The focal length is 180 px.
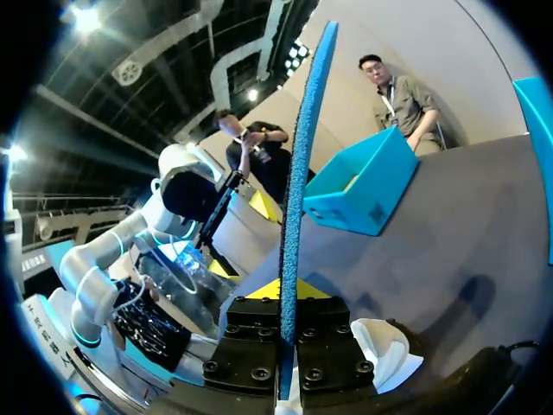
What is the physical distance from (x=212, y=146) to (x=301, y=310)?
6.828ft

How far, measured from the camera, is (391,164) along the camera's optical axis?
1.358 feet

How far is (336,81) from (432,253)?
2274 millimetres

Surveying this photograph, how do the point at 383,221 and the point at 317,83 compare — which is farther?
the point at 383,221

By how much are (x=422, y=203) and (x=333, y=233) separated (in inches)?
12.38

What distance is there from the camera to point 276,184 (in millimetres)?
1547

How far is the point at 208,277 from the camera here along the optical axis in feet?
6.457

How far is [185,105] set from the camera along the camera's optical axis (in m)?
3.690

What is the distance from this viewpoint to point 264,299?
0.076m

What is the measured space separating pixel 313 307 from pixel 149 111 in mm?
4925

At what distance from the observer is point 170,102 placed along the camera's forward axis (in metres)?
3.180

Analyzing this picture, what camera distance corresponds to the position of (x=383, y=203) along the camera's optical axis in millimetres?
406

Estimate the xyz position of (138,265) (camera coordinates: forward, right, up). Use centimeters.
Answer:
(181.3, -209.3, -74.0)

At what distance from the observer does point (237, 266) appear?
1.921 metres

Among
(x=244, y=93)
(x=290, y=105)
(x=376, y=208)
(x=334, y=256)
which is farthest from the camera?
(x=244, y=93)

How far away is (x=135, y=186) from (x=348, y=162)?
5.810 meters

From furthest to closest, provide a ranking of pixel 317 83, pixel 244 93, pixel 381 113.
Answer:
pixel 244 93
pixel 381 113
pixel 317 83

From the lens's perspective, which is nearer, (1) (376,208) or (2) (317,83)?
(2) (317,83)

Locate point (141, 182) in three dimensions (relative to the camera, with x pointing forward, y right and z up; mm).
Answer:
(4060, -4403, 890)

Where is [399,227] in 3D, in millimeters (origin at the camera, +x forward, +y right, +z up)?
(360, 252, -34)

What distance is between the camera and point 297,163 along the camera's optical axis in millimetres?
68

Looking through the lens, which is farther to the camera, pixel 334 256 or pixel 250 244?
pixel 250 244

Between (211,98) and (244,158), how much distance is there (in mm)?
4399
